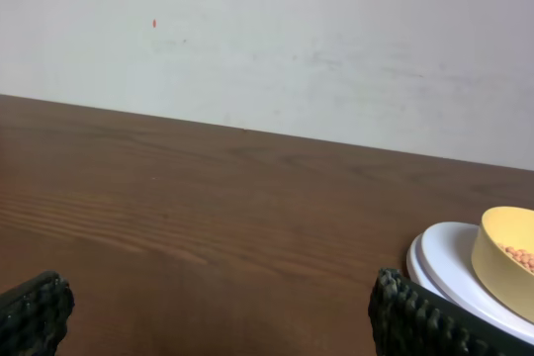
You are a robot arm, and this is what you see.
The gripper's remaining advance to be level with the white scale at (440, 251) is 18.1 cm.
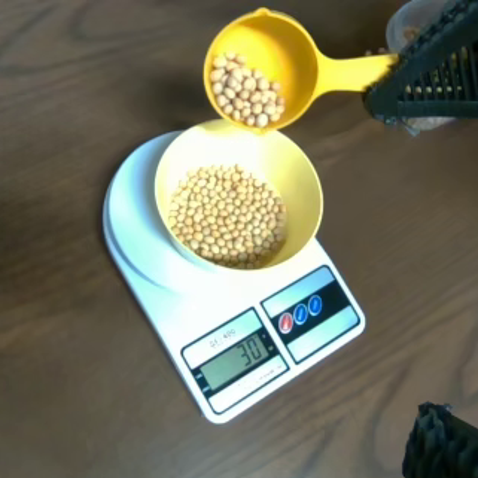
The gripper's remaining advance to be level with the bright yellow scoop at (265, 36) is 22.2 cm.
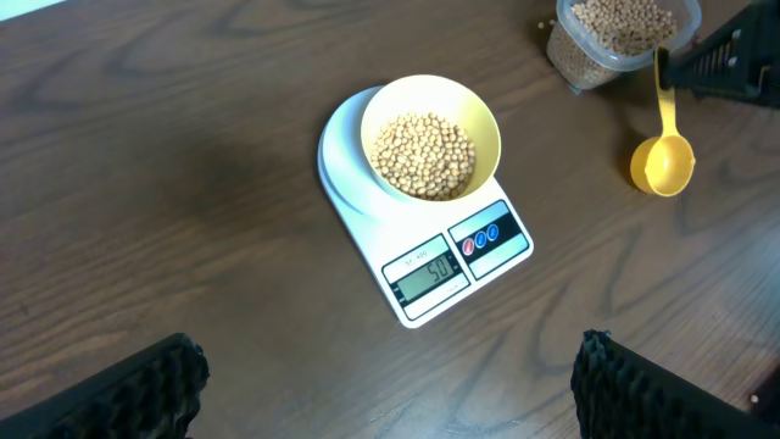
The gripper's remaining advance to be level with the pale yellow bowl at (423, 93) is 30.4 cm.
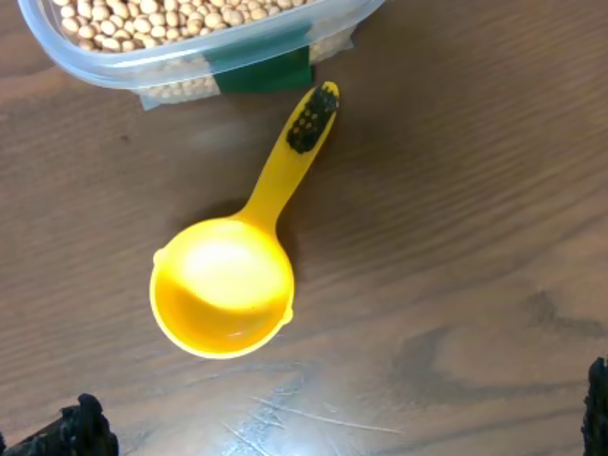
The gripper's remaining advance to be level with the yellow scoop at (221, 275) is 13.1 cm.
